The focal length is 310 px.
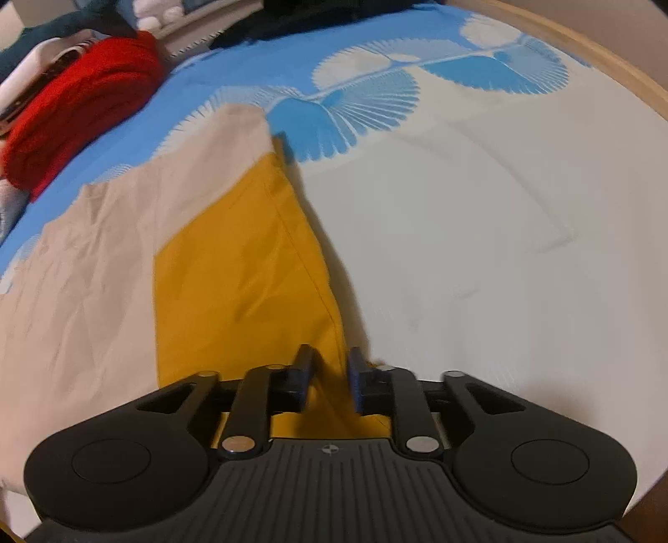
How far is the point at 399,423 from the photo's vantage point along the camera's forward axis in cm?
6.5

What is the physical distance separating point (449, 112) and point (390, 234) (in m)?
0.18

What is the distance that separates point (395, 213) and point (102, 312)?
283 millimetres

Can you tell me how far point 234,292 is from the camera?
18.7 centimetres

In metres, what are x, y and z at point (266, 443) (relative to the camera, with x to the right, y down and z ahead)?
(-0.013, 0.034, 0.058)

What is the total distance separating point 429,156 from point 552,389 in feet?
0.72

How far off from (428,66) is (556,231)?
1.050 ft

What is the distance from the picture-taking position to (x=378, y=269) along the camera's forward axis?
0.723 ft

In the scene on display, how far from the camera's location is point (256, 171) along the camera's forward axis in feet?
0.76

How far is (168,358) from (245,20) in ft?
3.25

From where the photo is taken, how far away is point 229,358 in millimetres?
167

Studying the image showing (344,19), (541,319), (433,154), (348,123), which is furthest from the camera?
(344,19)

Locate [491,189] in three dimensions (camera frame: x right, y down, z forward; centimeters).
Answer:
(13.4, -7.5, 22.9)

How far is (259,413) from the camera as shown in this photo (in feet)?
0.23

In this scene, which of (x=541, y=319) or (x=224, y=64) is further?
(x=224, y=64)

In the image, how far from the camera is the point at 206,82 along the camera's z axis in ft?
1.77

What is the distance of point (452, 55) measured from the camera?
14.53 inches

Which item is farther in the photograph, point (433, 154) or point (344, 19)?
point (344, 19)

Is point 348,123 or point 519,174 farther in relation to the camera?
point 348,123

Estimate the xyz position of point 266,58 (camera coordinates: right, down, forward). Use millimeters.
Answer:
(-133, -462, 525)

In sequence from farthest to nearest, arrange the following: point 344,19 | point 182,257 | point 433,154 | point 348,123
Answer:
point 344,19
point 348,123
point 433,154
point 182,257

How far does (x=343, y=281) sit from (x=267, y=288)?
0.207ft

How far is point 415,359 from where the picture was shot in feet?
0.60
